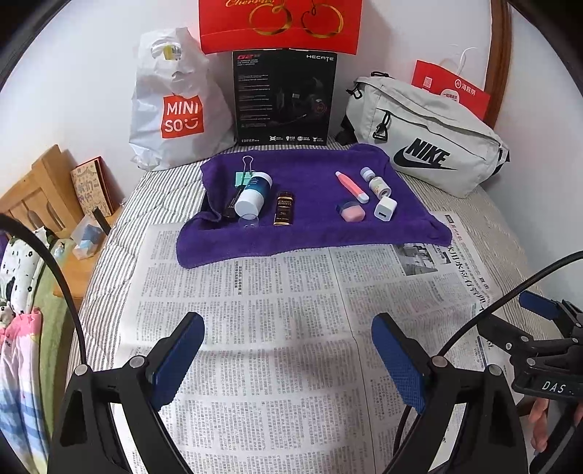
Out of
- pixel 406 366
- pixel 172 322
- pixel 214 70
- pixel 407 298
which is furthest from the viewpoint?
pixel 214 70

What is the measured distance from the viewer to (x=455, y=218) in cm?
33.0

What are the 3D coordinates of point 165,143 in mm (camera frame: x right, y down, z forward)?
(-245, -218, 360)

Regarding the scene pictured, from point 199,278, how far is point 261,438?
0.194 meters

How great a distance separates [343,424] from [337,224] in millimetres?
223

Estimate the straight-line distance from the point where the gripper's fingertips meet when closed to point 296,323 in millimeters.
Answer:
102

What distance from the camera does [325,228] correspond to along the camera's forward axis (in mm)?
266

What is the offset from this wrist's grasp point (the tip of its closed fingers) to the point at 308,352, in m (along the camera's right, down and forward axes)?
(0.020, 0.062, 0.072)

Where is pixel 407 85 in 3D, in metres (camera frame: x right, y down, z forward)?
(0.254, -0.359, 0.327)

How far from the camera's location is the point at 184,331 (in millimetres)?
88

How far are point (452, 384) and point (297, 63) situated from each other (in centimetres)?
50.5

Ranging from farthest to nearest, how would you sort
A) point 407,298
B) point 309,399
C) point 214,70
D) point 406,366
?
1. point 214,70
2. point 407,298
3. point 309,399
4. point 406,366

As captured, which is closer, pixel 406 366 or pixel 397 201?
pixel 406 366

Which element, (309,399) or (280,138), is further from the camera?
(280,138)

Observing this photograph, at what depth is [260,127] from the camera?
1.447ft

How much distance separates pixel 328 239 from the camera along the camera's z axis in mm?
280

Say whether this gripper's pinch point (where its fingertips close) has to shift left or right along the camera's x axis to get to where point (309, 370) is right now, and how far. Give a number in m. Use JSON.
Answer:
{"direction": "right", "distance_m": 0.020}

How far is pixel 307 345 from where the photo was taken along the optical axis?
0.208 metres

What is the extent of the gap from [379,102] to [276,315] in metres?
0.442

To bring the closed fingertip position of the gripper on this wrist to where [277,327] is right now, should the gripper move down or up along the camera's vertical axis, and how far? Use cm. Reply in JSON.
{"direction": "down", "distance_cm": 4.2}

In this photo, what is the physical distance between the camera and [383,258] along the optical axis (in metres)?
0.285

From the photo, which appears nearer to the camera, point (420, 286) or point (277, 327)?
point (277, 327)

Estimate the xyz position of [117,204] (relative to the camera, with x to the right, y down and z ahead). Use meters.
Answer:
(-0.613, -0.174, 0.619)

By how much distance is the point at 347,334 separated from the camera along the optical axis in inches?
8.46

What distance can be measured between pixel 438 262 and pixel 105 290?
48.8 cm

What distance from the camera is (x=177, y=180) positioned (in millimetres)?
393

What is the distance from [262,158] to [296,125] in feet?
0.459
